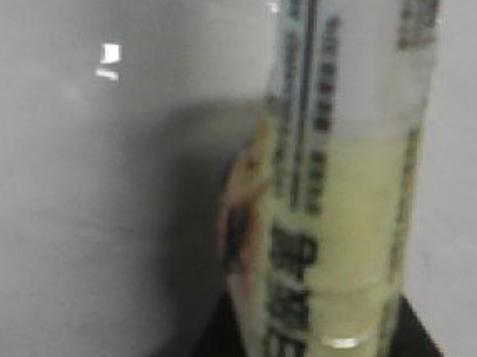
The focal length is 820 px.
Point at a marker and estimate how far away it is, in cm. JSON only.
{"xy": [322, 184], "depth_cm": 7.7}
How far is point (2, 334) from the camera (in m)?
0.099
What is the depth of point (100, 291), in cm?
10.3
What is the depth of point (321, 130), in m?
0.075
